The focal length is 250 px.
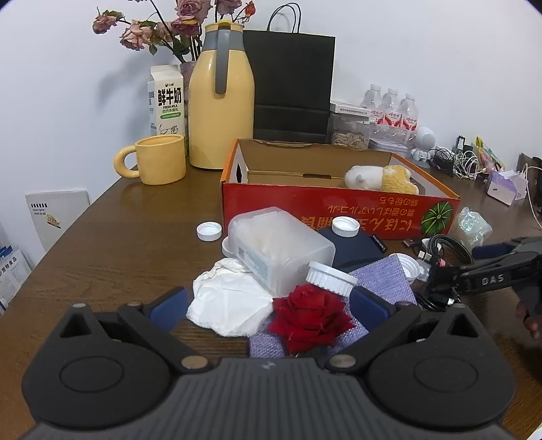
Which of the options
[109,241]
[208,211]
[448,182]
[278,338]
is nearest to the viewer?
[278,338]

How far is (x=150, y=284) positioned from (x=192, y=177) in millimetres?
278

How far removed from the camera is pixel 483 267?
0.543 feet

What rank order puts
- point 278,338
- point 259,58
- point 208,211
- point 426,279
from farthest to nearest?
1. point 259,58
2. point 208,211
3. point 426,279
4. point 278,338

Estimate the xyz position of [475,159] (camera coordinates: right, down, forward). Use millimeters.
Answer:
(725, -235, 642)

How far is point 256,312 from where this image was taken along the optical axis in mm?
182

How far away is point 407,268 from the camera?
234 mm

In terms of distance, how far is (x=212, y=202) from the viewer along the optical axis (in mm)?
373

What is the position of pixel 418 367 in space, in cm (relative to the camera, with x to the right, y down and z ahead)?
(3.9, 3.7, 4.9)

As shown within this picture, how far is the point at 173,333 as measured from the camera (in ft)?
0.580

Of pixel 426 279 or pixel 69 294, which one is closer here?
pixel 69 294

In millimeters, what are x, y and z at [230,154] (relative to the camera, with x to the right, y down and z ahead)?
(-53, -100, 341)

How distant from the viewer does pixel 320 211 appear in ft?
0.908

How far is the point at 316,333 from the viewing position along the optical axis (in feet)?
0.509

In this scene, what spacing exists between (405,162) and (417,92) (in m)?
0.431

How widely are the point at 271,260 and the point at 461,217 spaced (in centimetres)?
28.8

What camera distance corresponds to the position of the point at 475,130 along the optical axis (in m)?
0.678

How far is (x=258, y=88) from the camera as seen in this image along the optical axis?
547 mm

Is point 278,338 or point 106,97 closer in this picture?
point 278,338

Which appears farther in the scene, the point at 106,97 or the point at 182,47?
the point at 106,97

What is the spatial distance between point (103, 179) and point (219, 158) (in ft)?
1.816

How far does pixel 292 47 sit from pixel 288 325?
1.948 feet

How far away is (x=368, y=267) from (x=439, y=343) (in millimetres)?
147
